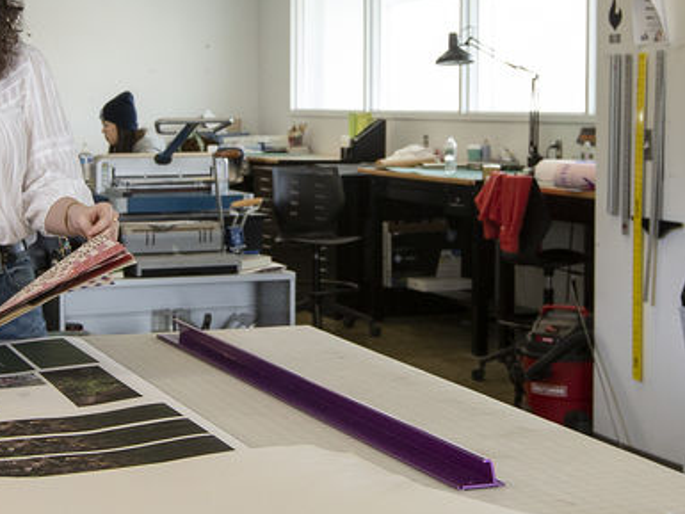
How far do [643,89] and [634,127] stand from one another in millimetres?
139

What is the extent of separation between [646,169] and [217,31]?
7.08 m

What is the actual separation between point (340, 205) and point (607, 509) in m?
5.84

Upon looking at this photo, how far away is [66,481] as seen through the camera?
4.30 ft

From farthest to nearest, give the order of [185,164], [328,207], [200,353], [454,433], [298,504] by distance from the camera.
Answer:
[328,207], [185,164], [200,353], [454,433], [298,504]

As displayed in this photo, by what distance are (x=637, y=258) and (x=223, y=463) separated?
144 inches

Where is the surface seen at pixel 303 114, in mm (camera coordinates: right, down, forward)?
(-313, -1137, 10572)

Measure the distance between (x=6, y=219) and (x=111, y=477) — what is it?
1094 mm

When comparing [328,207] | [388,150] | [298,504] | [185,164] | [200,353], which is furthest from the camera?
[388,150]

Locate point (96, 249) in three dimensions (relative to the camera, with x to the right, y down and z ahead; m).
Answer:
(-0.36, -0.01, 1.96)

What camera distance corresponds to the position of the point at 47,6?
10.7 meters

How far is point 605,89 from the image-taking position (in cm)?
492

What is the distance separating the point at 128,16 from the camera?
11.0 m

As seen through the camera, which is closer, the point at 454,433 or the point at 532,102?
the point at 454,433

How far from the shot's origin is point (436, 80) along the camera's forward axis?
879 cm

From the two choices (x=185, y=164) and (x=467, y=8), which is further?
(x=467, y=8)

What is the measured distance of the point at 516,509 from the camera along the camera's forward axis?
1.29 metres

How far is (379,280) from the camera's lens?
7.69 m

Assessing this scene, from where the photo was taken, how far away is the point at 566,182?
232 inches

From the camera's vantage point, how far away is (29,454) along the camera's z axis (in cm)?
142

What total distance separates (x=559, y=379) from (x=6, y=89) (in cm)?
327

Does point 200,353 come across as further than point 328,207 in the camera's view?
No

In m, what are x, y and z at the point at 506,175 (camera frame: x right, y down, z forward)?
(0.72, -0.36, 5.88)
